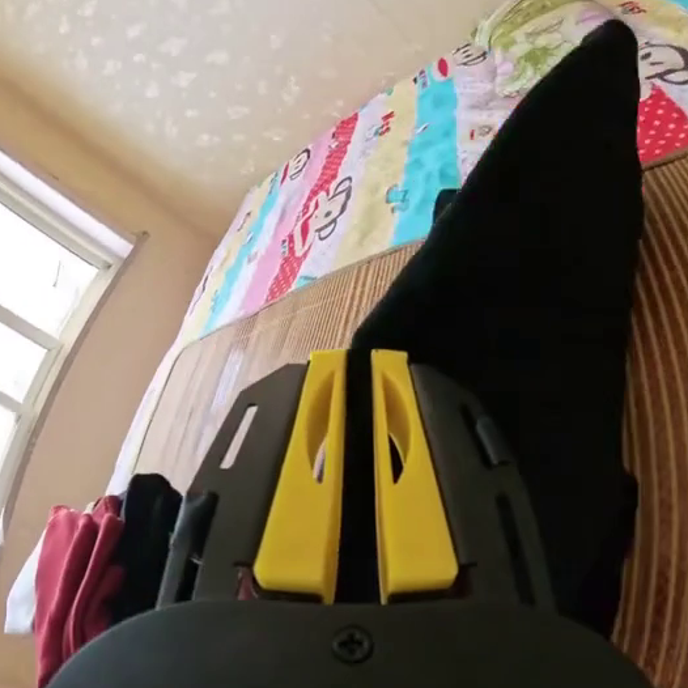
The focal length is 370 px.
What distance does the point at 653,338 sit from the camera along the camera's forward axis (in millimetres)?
204

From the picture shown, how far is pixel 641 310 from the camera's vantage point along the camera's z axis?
218 millimetres

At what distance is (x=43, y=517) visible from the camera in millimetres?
1005

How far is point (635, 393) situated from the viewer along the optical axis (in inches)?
7.84

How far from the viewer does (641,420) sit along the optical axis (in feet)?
0.617

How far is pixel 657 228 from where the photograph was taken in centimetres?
23.2

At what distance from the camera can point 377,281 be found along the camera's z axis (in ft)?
1.509

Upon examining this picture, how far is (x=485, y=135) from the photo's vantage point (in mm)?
476

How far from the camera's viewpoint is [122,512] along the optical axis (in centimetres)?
39.7
